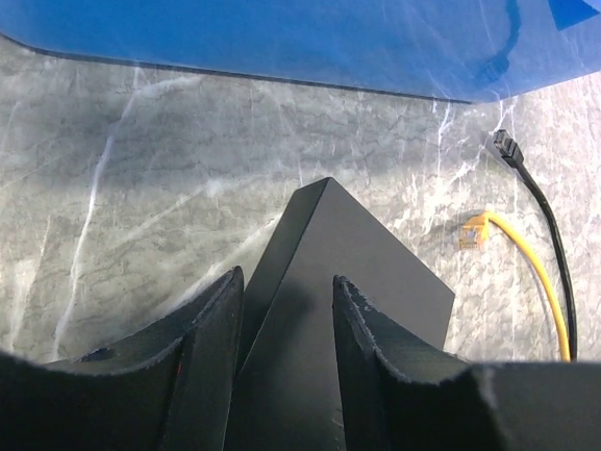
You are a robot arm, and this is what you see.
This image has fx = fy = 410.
### Give the depth of the surface at (583, 302) relative to the camera. [cm] Number only.
38.6

### How far does the surface at (132, 73) sit from the surface at (139, 285)? [cm] Number only.
8.0

### Taking the surface at (391, 329) as the reference, how far behind it is the surface at (139, 285) in depth? [cm] Number only.
4.9

